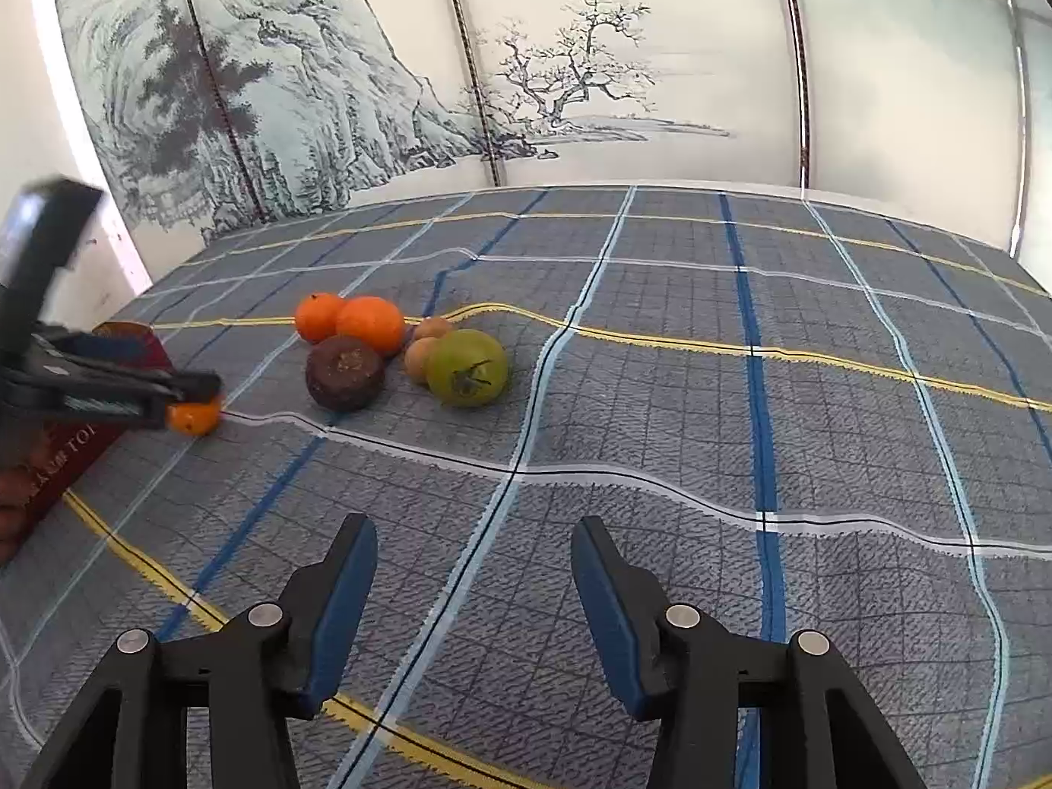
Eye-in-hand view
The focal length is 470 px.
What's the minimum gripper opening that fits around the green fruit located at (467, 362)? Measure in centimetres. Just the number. 3.8
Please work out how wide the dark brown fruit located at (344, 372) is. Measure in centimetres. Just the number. 4.2
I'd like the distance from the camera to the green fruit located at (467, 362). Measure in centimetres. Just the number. 21.0
